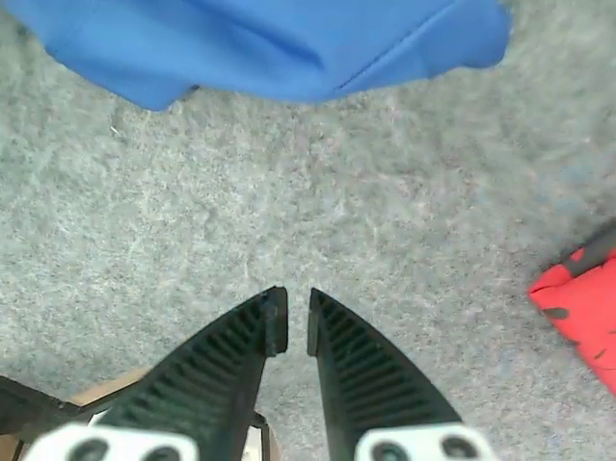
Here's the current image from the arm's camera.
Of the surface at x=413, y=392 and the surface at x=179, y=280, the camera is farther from the surface at x=179, y=280.
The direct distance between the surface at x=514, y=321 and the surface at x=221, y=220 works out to 15.5 cm.
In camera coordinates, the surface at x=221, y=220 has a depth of 20.1 cm.
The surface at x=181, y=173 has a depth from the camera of 19.2 cm.
